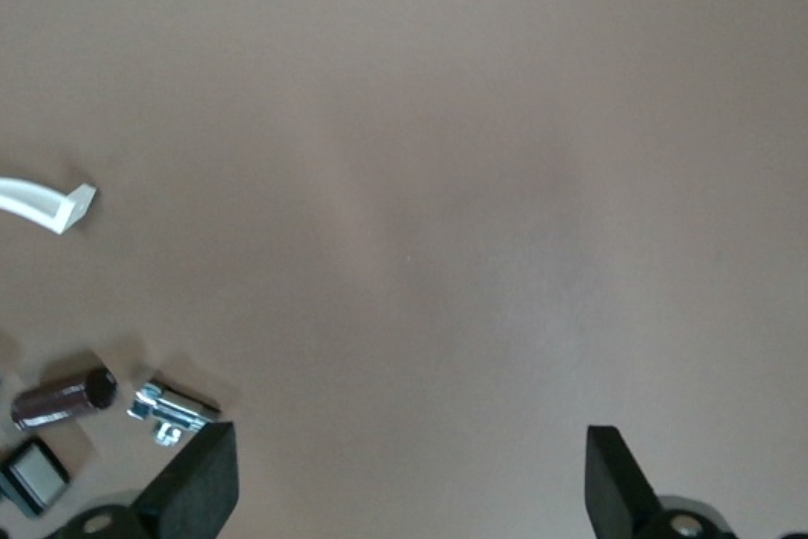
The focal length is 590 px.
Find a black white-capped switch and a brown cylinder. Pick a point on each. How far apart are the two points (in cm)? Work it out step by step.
Black white-capped switch: at (26, 475), depth: about 43.3 cm
Brown cylinder: at (87, 391), depth: about 40.2 cm
Gap across the image: about 9.5 cm
Depth gap = 43.3 - 40.2 = 3.1 cm
Distance = sqrt(gap across the image^2 + depth gap^2) = sqrt(9.5^2 + 3.1^2) = 10.0 cm
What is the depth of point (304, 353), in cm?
41.8
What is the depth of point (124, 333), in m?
0.41
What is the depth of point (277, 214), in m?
0.38
